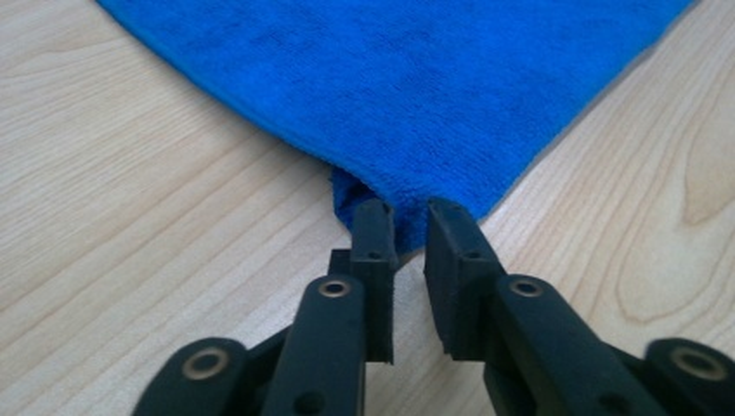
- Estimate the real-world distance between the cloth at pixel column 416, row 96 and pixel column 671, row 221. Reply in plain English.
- The straight-line distance between the cloth at pixel column 416, row 96 and pixel column 671, row 221 is 9.6 cm.
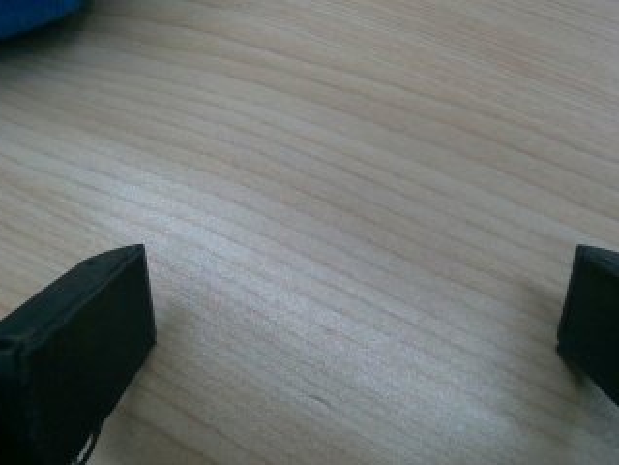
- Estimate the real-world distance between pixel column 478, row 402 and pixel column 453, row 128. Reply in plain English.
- The straight-line distance between pixel column 478, row 402 and pixel column 453, row 128 is 7.5 cm.
